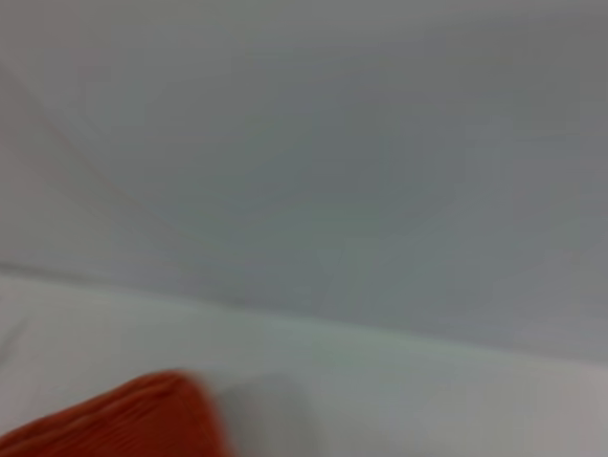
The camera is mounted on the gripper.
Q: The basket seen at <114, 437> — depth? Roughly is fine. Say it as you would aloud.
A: Seventeen inches
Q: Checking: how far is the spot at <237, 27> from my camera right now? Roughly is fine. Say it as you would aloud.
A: Fourteen inches
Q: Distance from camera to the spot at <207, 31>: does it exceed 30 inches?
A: No
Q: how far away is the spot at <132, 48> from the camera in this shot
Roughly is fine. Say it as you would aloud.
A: Fifteen inches
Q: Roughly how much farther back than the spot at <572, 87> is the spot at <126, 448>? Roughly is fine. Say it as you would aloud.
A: Five inches
